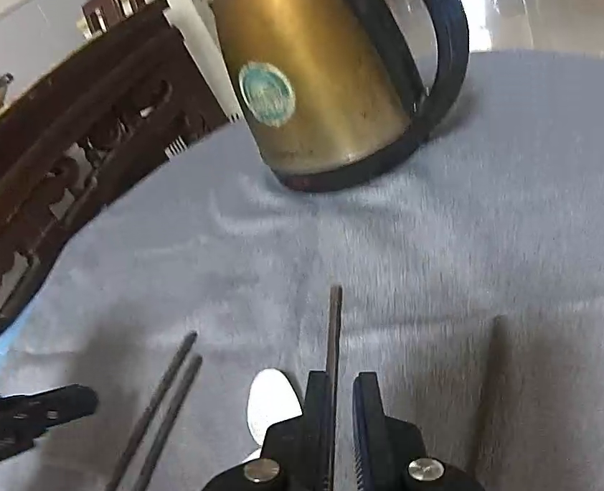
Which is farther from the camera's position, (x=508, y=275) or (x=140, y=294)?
(x=140, y=294)

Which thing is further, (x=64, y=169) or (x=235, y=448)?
(x=64, y=169)

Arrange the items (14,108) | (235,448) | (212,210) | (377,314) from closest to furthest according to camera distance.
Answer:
(235,448) → (377,314) → (212,210) → (14,108)

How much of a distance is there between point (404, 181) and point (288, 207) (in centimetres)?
10.3

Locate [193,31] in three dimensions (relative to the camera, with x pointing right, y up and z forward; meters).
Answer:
(-0.415, 0.799, 1.474)

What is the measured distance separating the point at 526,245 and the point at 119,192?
62.2 cm

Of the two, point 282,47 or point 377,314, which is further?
point 282,47

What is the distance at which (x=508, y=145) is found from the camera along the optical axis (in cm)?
32.0

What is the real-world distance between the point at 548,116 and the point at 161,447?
0.398 m

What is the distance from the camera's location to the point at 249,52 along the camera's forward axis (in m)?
0.310

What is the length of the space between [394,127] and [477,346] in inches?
7.39

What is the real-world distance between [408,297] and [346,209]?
4.20 inches

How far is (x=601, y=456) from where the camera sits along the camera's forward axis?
0.487 ft

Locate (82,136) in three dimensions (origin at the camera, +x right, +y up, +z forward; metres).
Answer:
(-0.341, 0.170, 0.607)

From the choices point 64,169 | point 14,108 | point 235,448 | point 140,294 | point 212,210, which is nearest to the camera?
point 235,448

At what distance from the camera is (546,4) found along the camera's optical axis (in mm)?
1972

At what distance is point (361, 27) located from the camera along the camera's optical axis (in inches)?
11.48

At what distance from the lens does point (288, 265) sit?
329 mm

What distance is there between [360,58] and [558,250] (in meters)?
0.192

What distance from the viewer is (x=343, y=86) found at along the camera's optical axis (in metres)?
0.310

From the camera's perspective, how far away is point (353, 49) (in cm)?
29.7

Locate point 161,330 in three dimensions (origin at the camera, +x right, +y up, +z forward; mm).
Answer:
(-115, -67, 340)

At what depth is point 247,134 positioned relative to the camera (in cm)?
53.1
